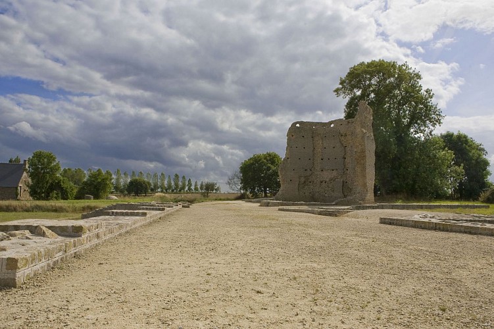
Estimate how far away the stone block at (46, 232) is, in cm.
539.8
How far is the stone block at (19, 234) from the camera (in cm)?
520.7
